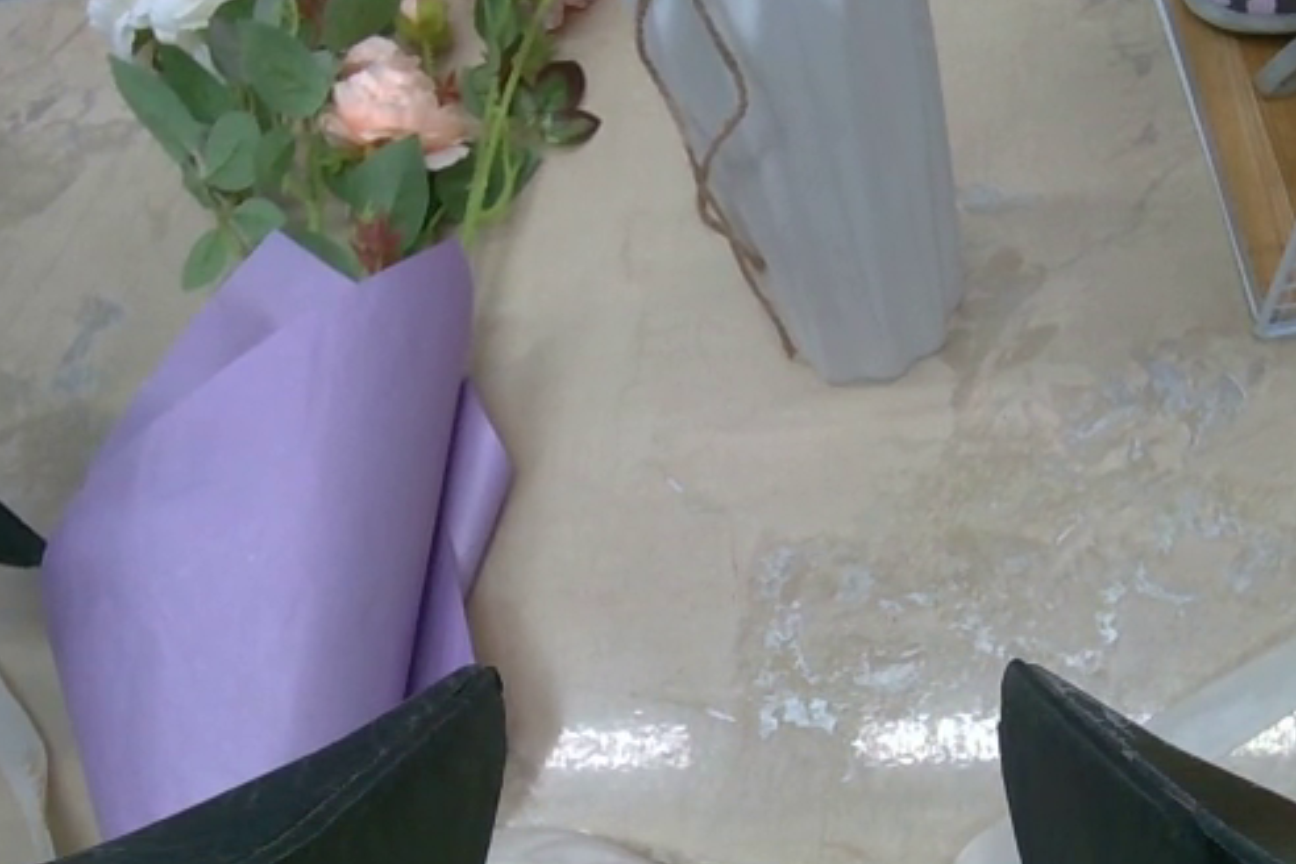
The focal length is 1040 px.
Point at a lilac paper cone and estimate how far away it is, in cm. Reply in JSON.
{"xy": [267, 551], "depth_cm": 38.7}
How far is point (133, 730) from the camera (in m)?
0.38
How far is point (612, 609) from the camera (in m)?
0.43
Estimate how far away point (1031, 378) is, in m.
0.41
